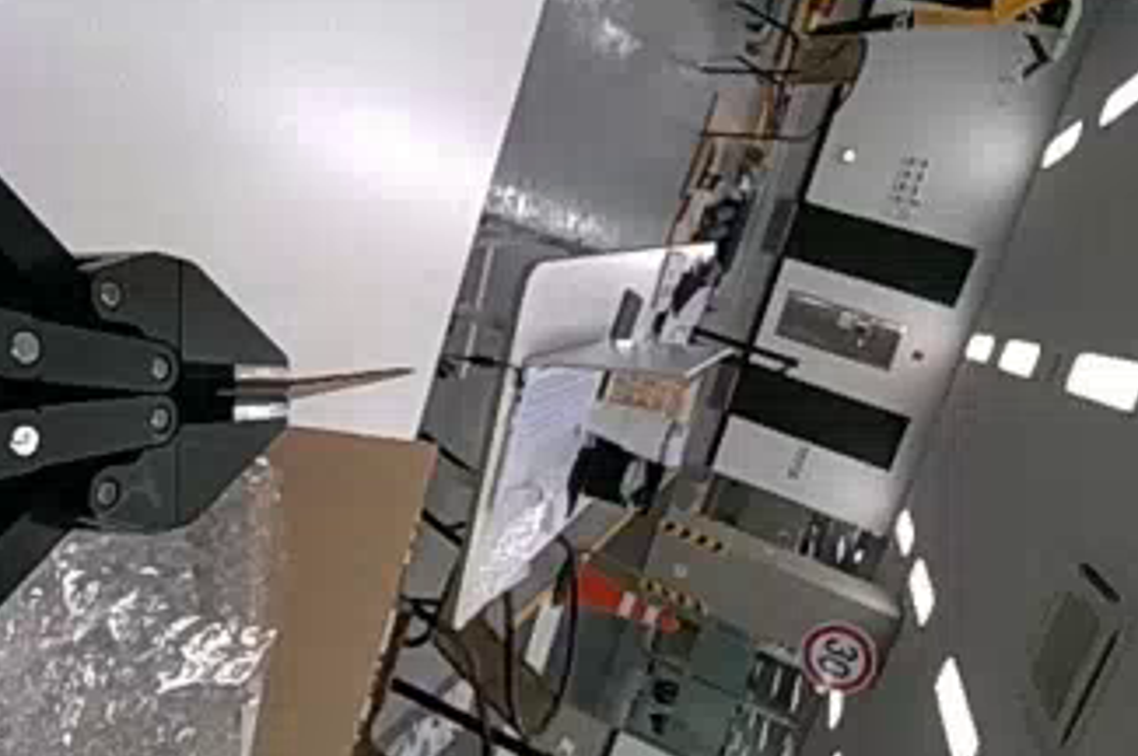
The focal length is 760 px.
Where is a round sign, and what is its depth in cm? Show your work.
Location: (835, 645)
Endpoints: (803, 658), (877, 658)
Span in pixels = 877 - 803 = 74 px
Physical span ≈ 44.0 cm
Distance = focal length * physical span / span in pixels = 760 * 44.0 / 74 = 451.9 cm
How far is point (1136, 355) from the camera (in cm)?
436.1
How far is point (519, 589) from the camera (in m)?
4.269
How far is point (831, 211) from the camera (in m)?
9.752
